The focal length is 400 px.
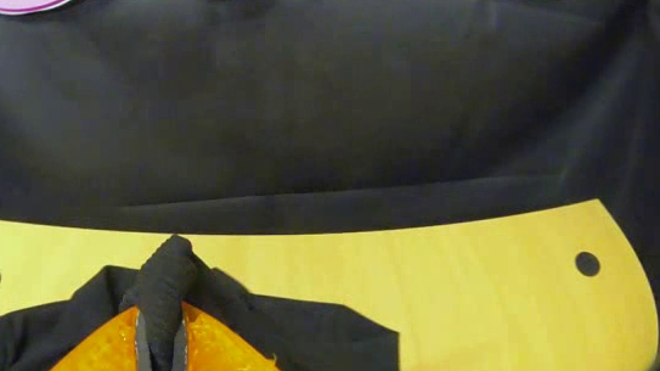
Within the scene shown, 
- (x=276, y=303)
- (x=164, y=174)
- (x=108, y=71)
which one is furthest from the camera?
(x=164, y=174)

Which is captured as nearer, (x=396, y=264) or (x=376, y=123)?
(x=396, y=264)

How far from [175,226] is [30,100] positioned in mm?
336

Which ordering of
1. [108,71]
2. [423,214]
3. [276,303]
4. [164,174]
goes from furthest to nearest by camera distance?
[423,214] → [164,174] → [108,71] → [276,303]

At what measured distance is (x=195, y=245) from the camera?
0.49 metres

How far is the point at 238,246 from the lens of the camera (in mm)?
497

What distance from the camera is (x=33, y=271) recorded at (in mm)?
383

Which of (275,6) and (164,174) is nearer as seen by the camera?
(275,6)

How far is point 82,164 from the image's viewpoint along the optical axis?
551 millimetres

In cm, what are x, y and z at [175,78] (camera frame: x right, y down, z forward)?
(-20.7, -17.2, 51.1)

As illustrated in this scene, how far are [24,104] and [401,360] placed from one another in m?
0.65

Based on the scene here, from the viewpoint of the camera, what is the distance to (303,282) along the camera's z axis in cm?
45.9

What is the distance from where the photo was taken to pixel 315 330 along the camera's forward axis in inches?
15.06

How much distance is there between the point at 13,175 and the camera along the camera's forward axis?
20.95 inches

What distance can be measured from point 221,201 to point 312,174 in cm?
15.6

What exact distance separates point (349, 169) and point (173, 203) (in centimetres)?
29.8

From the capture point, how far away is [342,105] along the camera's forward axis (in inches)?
23.19

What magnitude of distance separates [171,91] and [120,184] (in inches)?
8.00

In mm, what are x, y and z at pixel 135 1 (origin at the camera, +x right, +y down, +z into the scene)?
(-235, -283, 436)

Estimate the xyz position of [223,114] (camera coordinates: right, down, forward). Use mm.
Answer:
(-151, -117, 557)

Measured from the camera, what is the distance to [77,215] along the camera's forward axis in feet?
1.98

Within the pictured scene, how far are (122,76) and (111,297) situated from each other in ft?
1.15
